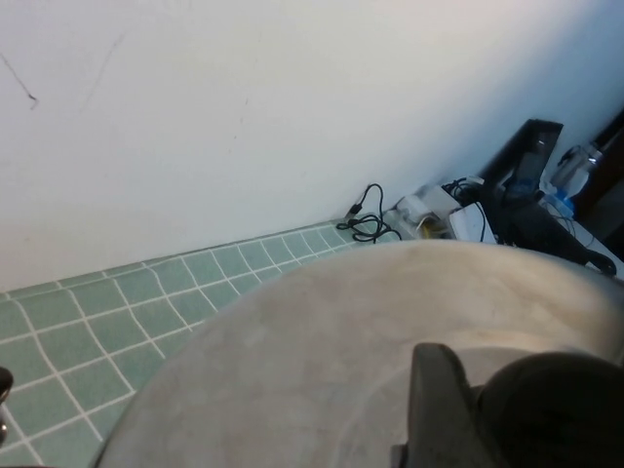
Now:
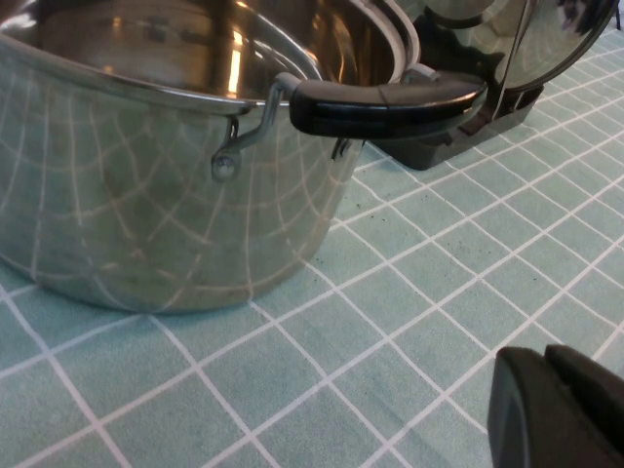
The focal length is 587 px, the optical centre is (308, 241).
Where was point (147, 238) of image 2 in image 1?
out of view
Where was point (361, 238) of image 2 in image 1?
out of view
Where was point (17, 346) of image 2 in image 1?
out of view
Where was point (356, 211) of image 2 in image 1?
out of view
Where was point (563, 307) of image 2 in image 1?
out of view
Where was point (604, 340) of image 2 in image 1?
out of view
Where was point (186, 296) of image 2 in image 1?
out of view
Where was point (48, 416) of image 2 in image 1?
out of view
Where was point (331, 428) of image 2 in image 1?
out of view
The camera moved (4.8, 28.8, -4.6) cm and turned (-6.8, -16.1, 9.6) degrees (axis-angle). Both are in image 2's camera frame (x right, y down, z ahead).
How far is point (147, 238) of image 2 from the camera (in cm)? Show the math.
Same point in image 1: out of view, so can't triangulate
Estimated depth ≈ 26.4 cm
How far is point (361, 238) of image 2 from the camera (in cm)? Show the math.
Same point in image 1: out of view, so can't triangulate
Estimated depth ≈ 40.8 cm
